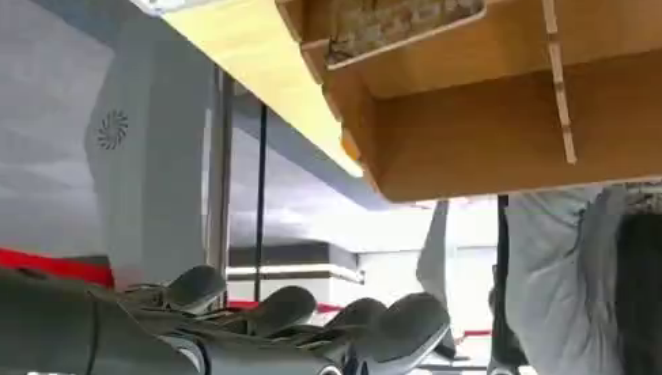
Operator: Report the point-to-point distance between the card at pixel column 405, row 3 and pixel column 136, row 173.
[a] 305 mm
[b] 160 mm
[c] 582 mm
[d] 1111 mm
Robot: [d]
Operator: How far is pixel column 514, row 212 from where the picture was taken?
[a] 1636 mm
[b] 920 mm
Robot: [b]
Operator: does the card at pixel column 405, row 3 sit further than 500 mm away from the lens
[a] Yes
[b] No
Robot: [b]
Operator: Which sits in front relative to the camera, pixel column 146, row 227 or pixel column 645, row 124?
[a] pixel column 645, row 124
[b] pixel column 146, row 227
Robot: [a]
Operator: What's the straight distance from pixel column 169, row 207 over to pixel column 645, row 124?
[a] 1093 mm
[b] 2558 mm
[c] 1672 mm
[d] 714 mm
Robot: [a]
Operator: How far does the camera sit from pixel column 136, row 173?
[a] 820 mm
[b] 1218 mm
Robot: [b]
